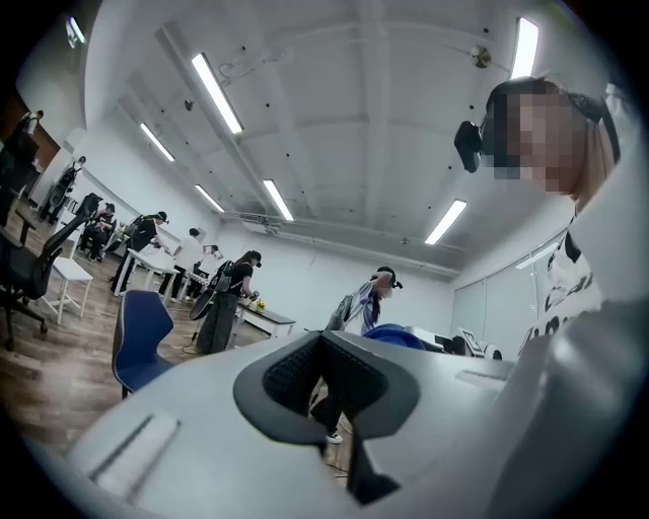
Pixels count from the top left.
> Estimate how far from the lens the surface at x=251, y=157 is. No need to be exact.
About 3.06 metres.
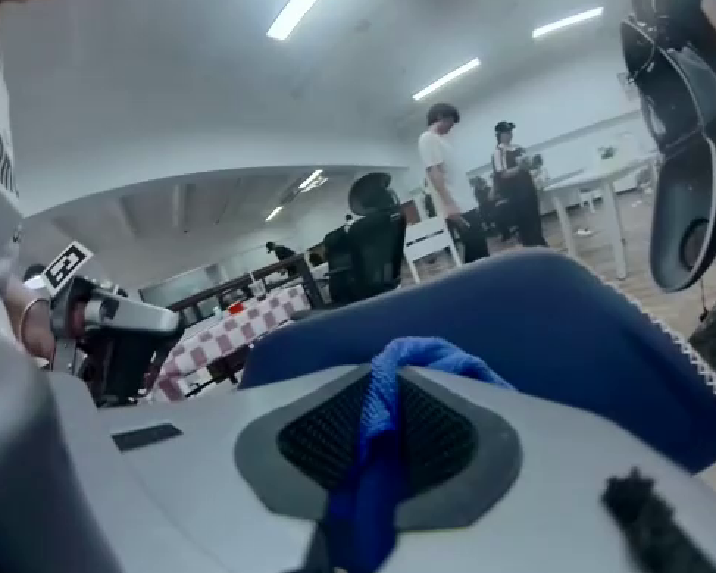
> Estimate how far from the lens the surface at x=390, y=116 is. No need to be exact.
About 3.92 metres.
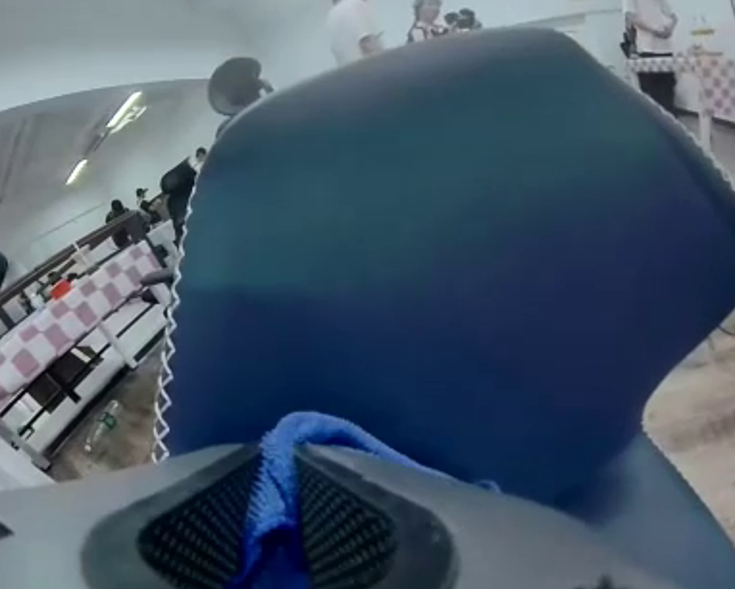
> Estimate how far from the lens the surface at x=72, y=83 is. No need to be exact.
About 1.23 metres.
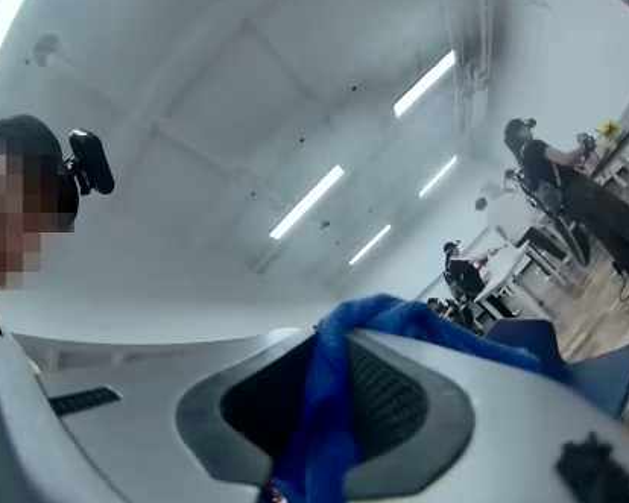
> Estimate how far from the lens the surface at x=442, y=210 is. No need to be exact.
About 5.46 metres.
